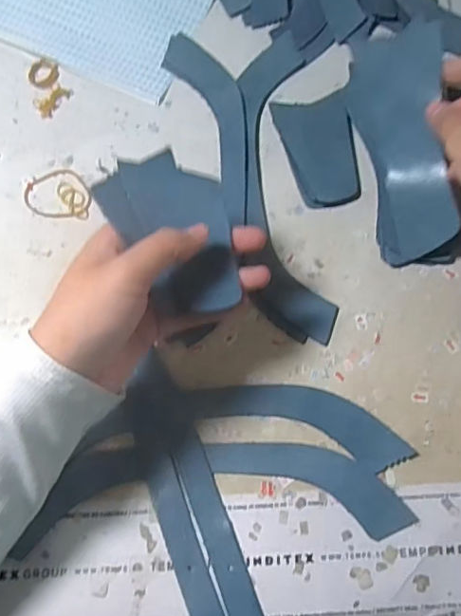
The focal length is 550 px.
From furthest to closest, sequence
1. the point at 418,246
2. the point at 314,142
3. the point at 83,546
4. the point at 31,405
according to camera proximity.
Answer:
the point at 314,142, the point at 418,246, the point at 83,546, the point at 31,405

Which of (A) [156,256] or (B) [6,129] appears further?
(B) [6,129]

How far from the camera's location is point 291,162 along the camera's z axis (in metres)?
0.406

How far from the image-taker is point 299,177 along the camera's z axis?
40.2 cm

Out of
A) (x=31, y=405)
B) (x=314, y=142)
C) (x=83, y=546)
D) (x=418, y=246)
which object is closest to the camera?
(x=31, y=405)

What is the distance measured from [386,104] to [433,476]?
24.3 cm

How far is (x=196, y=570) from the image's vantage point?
0.307 meters

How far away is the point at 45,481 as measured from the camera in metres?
0.270

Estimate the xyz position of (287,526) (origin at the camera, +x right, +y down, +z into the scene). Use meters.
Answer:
(0.034, 0.129, 0.317)

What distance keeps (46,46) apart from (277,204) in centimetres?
22.2

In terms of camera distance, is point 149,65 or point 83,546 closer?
point 83,546

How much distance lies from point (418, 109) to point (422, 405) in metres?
0.191

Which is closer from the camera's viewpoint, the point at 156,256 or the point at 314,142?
the point at 156,256

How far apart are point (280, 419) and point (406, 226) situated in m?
0.152

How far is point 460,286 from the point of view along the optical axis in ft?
1.219

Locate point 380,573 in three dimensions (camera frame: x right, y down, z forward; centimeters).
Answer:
(8.7, 15.3, 30.8)

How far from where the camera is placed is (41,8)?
0.446 metres

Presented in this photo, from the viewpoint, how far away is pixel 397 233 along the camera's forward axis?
1.213 ft

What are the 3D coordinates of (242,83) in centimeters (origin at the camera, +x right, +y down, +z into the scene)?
(0.9, -17.2, 43.3)

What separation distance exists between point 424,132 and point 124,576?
32.7cm

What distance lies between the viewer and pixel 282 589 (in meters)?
0.304

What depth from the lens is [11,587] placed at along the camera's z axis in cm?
30.3

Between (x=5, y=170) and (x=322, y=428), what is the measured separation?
28.7cm
